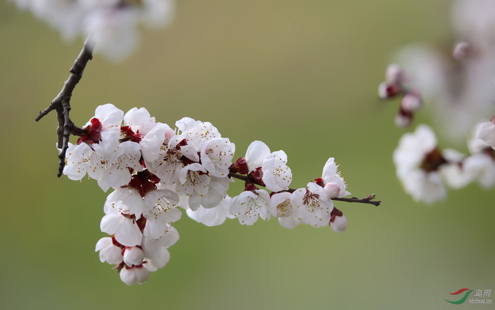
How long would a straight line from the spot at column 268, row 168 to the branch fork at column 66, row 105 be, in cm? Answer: 12.0 cm
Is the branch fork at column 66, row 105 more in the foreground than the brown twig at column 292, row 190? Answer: Yes
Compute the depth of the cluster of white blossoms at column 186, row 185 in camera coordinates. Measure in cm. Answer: 22.1 cm
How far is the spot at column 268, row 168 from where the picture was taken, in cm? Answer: 21.9 cm
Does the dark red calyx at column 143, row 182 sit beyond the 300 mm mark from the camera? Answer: No
